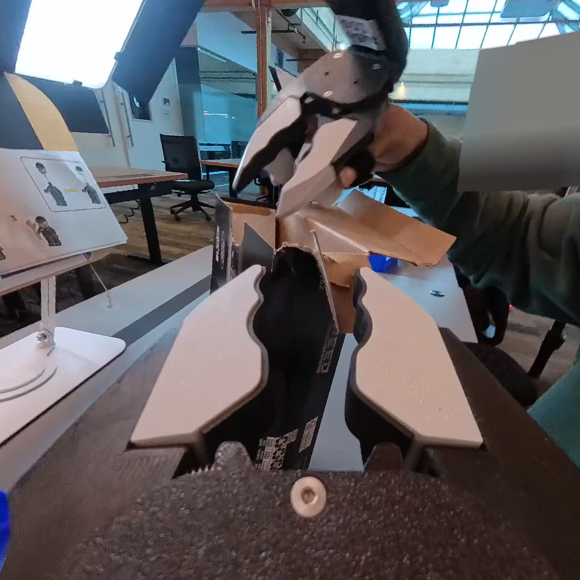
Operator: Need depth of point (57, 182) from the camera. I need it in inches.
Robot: 15.9 in.
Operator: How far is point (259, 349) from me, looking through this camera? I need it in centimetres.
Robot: 8.3 cm.
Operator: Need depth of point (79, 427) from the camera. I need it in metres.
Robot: 0.066 m.
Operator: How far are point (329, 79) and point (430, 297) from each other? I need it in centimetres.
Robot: 56.8 cm.
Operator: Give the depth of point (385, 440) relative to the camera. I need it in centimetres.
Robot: 6.5 cm.
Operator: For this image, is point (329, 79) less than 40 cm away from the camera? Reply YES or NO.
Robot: YES.
